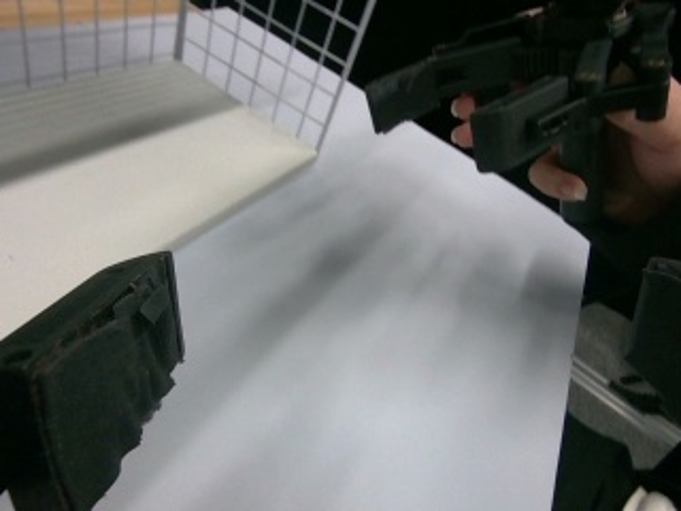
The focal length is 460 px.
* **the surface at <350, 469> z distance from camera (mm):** 219
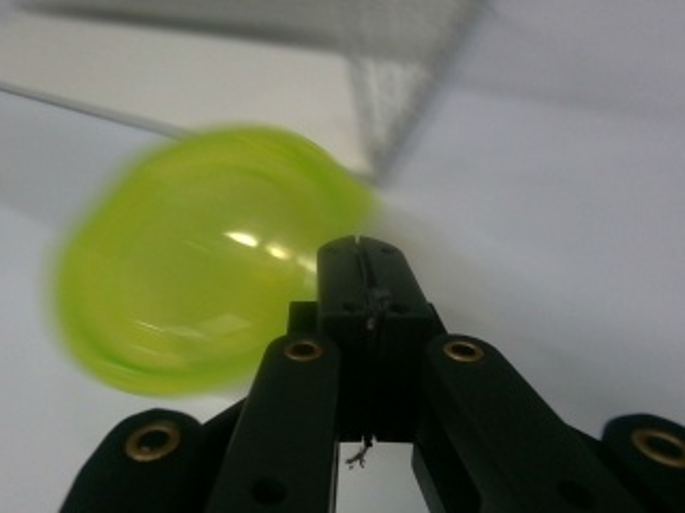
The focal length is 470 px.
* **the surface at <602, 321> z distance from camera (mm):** 175
